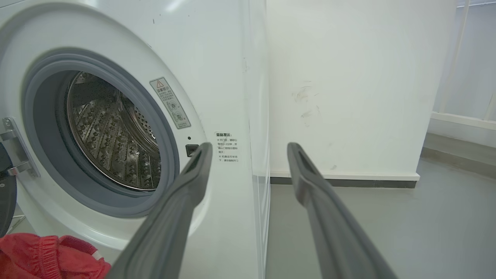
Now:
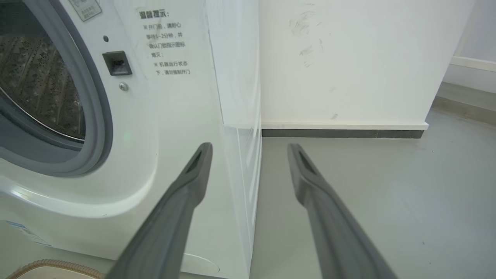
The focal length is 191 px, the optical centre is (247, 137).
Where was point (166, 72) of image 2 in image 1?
[224, 160]
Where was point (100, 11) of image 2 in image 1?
[189, 125]
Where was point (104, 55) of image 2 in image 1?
[186, 146]
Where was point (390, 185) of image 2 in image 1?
[387, 232]
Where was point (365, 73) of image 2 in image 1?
[357, 132]
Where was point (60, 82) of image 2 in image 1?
[113, 139]
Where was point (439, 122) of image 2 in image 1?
[432, 172]
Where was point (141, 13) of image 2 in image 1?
[217, 133]
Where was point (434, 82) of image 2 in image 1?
[417, 139]
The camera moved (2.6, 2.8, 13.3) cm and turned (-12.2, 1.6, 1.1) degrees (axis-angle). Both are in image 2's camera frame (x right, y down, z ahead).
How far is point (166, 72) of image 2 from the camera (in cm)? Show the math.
Same point in image 1: (224, 160)
Lens distortion: small
Corrected for the turn = (224, 160) rotated by (12.2, -1.6, -1.1) degrees = (219, 120)
Parallax in x = 219 - 166 = 53 px
Pixels from centre = 219 - 247 = -28 px
Depth = (focal length × move right - pixels from centre × move ahead) / parallax = (191 × 2.6 - (-28) × 13.3) / 53 = (496.6 - (-372.4)) / 53 = 869 / 53 = 16.4 cm
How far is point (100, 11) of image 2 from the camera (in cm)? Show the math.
Same point in image 1: (189, 125)
Lens distortion: too large to triangulate
Depth by eye ≈ 15.7 cm
